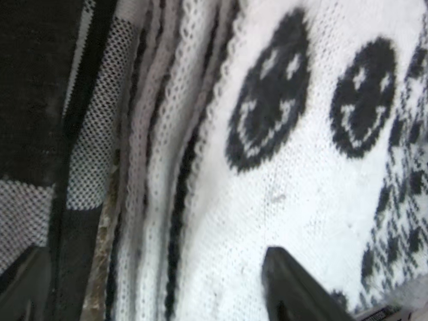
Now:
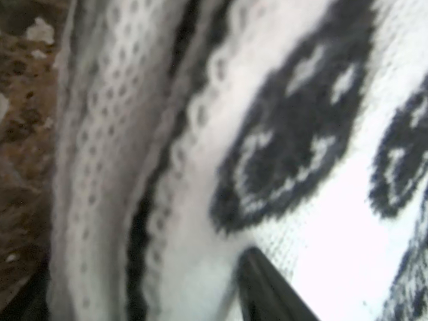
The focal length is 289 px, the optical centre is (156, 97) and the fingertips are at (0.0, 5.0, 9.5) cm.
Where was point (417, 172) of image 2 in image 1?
[374, 122]
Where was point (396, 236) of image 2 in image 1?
[367, 173]
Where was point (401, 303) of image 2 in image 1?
[394, 237]
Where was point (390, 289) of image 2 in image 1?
[374, 218]
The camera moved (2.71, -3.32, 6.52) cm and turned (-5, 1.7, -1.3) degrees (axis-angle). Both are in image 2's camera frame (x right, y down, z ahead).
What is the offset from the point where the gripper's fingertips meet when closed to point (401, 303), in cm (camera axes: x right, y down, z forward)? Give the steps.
Same point in image 1: (394, 237)
Lens distortion: small
Corrected for the turn = (394, 237) rotated by (5, -1.7, 1.3) degrees = (369, 209)
Shift in y = 209 - 303 = -94 px
Pixels from centre = 209 - 97 = 112 px
Depth = (focal length × move down - pixels from centre × move ahead) / shift = (289 × (-3.32) - 112 × 6.52) / (-94) = (-959.48 - 730.24) / (-94) = -1689.72 / (-94) = 18.0 cm
Right of the camera ≈ 15.4 cm
Down from the camera ≈ 12.0 cm
From the fingertips = (right, down, depth) - fingertips = (15.4, 12.0, 18.0) - (0.0, 5.0, 9.5) = (15.4, 7.0, 8.5) cm
Would the fingertips close on that exact spot? no
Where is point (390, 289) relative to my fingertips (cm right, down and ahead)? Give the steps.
Same point in image 1: (374, 218)
Lens distortion: small
Corrected for the turn = (374, 218) rotated by (5, -1.7, 1.3) degrees = (352, 192)
Shift in y = 192 - 289 = -97 px
Pixels from centre = 192 - 97 = 95 px
Depth = (focal length × move down - pixels from centre × move ahead) / shift = (289 × (-3.32) - 95 × 6.52) / (-97) = (-959.48 - 619.4) / (-97) = -1578.88 / (-97) = 16.3 cm
Right of the camera ≈ 13.3 cm
Down from the camera ≈ 10.2 cm
From the fingertips = (right, down, depth) - fingertips = (13.3, 10.2, 16.3) - (0.0, 5.0, 9.5) = (13.3, 5.2, 6.8) cm
Would the fingertips close on that exact spot? no
